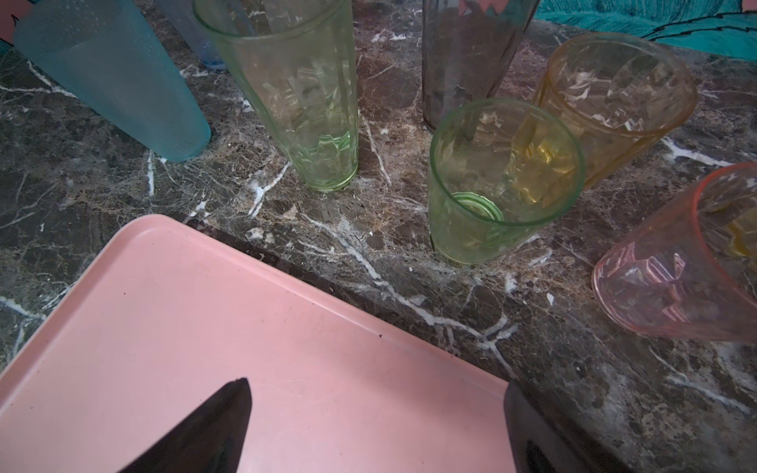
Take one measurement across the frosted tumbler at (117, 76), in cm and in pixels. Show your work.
Physical size ≈ 7.5 cm
Endpoints: (92, 109), (153, 31)
Size in pixels = sqrt((153 - 92)^2 + (109 - 31)^2) = 99 px
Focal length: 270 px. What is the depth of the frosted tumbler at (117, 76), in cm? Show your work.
Distance = focal length * physical size / size in pixels = 270 * 7.5 / 99 = 20.5 cm
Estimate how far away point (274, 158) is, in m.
0.277
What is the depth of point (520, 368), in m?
0.192
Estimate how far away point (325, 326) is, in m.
0.209
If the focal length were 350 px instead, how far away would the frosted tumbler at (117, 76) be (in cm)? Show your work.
Distance = focal length * physical size / size in pixels = 350 * 7.5 / 99 = 26.5 cm
